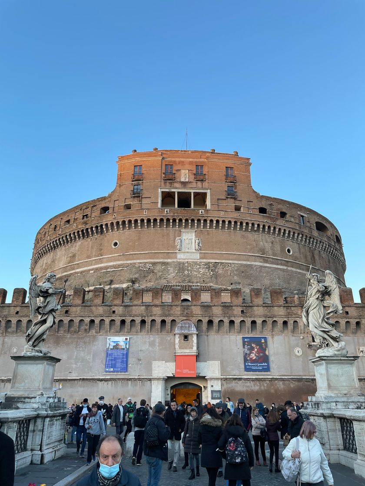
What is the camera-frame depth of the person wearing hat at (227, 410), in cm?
742.2
